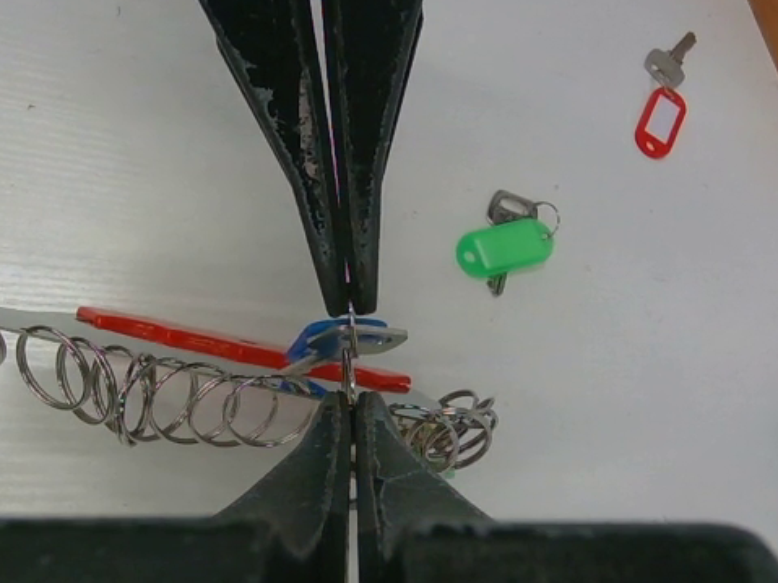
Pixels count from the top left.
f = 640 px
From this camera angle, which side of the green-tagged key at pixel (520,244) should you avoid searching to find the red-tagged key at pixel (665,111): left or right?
left
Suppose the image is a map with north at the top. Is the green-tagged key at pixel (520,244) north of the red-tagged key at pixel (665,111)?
no
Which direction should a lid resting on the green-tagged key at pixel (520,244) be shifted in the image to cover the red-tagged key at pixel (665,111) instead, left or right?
right
